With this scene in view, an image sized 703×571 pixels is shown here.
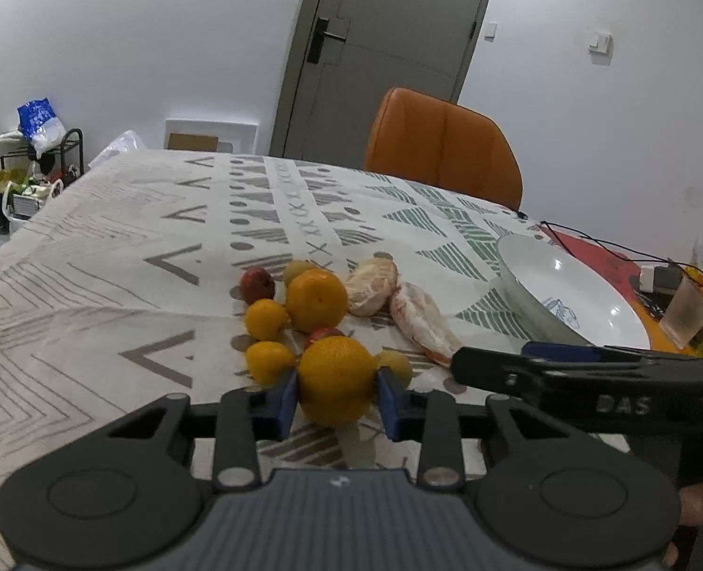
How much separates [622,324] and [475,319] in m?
0.213

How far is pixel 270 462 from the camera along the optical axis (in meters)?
0.139

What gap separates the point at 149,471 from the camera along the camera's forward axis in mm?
53

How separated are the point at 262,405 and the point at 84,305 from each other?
0.526 ft

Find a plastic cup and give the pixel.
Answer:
(687,309)

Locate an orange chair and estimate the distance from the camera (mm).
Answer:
[442,144], 813 mm

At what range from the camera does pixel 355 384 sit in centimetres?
14.1

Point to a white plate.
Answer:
(574, 297)

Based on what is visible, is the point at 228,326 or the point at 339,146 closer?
the point at 228,326

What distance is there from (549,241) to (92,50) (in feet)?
6.283

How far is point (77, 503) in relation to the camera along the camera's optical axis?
0.126 ft

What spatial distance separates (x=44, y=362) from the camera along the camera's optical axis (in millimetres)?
133

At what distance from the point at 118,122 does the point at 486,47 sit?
183.7cm

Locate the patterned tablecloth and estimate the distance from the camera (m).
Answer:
[108,260], 0.212 m

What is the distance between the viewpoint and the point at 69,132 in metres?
1.111

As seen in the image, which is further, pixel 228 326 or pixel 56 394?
pixel 228 326

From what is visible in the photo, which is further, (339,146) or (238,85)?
(339,146)

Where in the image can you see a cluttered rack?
(28,165)

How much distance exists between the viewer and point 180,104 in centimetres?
133.2

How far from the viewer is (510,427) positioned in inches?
3.00

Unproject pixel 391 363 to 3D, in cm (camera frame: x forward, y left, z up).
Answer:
(18.5, -2.2, -4.2)

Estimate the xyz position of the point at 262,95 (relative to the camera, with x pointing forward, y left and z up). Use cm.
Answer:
(142.0, 40.8, 88.4)
